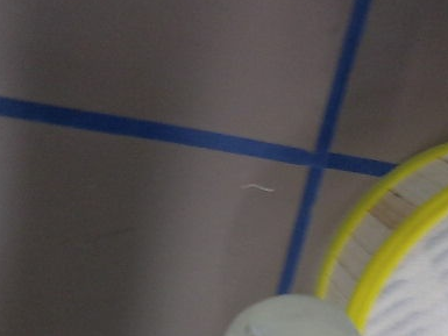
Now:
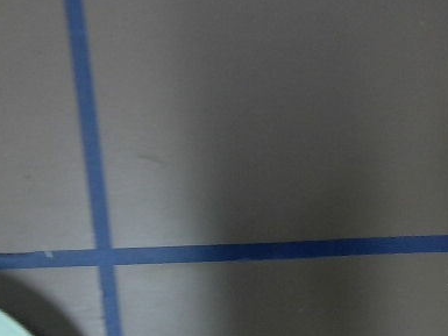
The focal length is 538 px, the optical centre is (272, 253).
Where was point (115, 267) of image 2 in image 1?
out of view
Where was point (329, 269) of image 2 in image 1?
[130, 149]
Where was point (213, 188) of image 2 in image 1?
[10, 32]
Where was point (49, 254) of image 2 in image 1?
out of view
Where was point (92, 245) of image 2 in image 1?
out of view
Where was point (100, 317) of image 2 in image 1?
out of view
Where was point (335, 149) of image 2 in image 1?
[155, 24]
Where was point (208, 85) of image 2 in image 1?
out of view
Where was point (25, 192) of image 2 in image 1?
out of view
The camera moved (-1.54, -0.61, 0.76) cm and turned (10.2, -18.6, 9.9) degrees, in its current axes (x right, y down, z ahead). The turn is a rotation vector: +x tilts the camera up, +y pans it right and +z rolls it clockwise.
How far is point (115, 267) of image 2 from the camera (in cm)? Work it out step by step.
Match in image 1: out of view, so can't triangulate
Depth by eye ~ 31.4 cm
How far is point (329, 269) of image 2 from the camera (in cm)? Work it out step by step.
Match in image 1: (130, 149)
Lens distortion: small
Corrected for the turn = (130, 149) rotated by (-10.2, 18.6, -9.9) degrees = (301, 258)
Parallax in x = 301 - 329 = -28 px
Pixels from centre = 301 - 272 = 29 px
Depth = (focal length * move right - pixels from centre * move ahead) / parallax = (538 * (-1.54) - 29 * 0.76) / (-28) = (-828.52 - 22.04) / (-28) = -850.56 / (-28) = 30.4 cm
